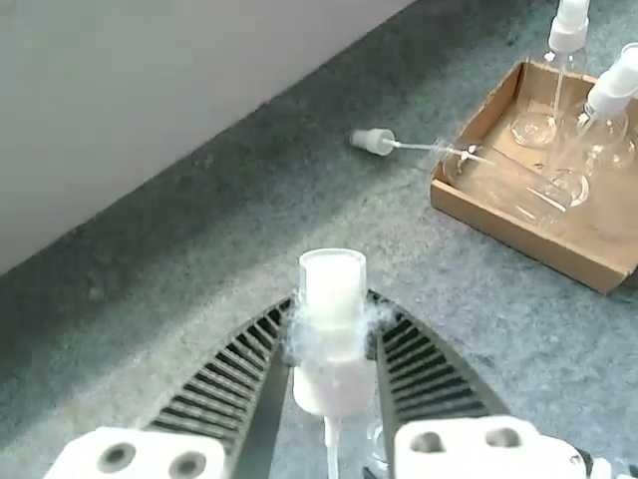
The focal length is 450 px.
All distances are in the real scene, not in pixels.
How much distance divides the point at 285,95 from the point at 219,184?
127 millimetres

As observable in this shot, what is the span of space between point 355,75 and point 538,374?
343 mm

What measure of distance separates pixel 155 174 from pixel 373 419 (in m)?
0.323

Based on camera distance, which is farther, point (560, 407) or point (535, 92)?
point (535, 92)

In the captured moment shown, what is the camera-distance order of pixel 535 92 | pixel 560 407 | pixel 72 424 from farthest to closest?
1. pixel 535 92
2. pixel 72 424
3. pixel 560 407

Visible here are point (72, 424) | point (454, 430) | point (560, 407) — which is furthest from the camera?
point (72, 424)

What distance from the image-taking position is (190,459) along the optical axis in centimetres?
7.5

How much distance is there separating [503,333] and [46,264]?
16.60 inches

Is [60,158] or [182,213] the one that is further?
[182,213]

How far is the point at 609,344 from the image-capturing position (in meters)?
0.332

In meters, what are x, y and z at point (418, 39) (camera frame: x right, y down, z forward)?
(0.109, -0.222, 0.500)

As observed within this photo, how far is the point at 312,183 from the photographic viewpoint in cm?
43.8

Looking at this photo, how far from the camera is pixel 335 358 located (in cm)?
11.5

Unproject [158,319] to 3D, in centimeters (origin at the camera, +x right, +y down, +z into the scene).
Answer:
(-14.2, 7.0, 39.6)

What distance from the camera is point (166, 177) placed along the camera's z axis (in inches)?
18.41

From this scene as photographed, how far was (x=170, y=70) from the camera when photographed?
15.74 inches

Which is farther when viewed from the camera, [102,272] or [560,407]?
[102,272]

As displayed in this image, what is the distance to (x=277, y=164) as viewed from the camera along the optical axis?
45.4cm

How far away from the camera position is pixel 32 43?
12.56 inches

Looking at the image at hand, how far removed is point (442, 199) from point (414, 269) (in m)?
0.064

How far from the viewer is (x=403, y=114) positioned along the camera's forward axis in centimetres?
45.8

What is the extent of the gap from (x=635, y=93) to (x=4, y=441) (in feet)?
1.772

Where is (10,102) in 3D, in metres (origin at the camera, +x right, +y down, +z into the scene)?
(-0.232, -0.103, 0.337)
